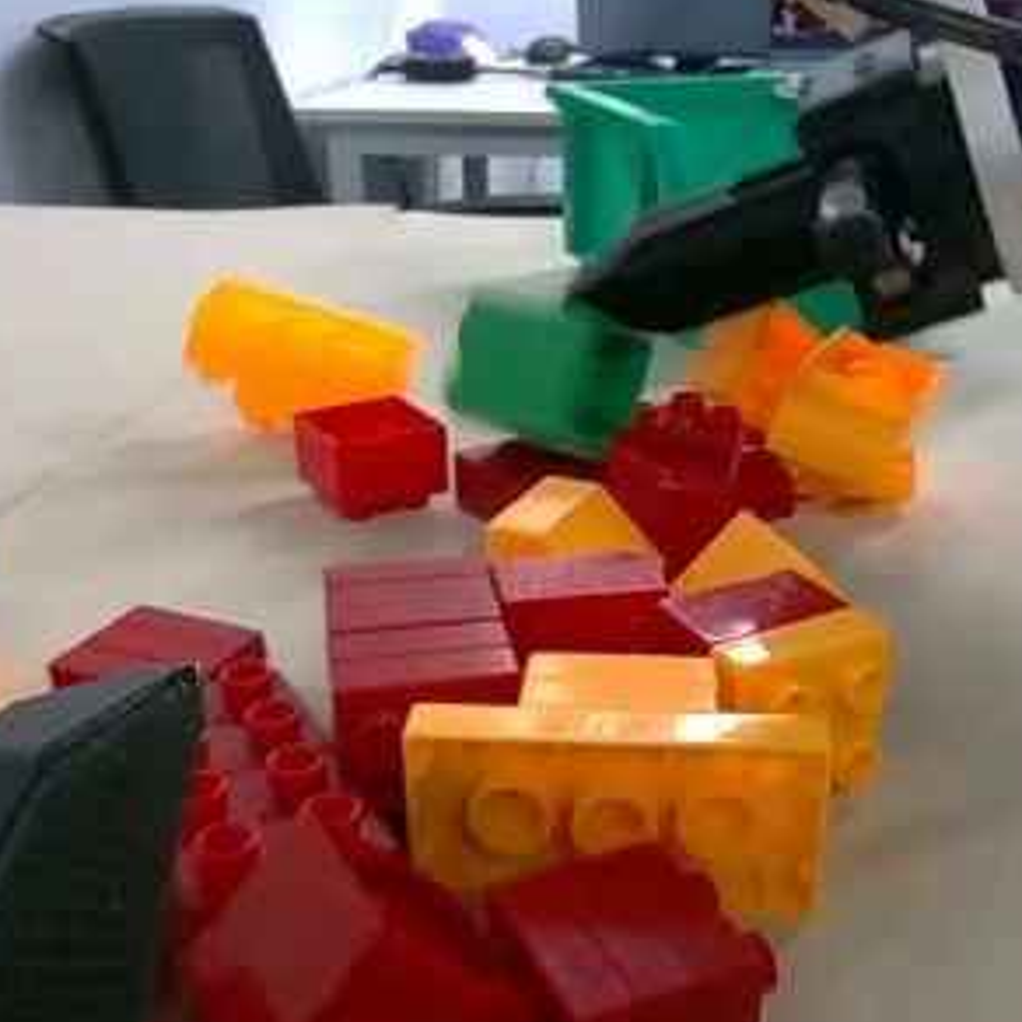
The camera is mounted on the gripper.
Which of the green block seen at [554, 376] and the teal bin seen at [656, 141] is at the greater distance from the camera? teal bin
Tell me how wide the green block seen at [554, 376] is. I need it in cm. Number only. 3.8
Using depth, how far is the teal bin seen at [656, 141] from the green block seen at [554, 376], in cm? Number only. 18.4
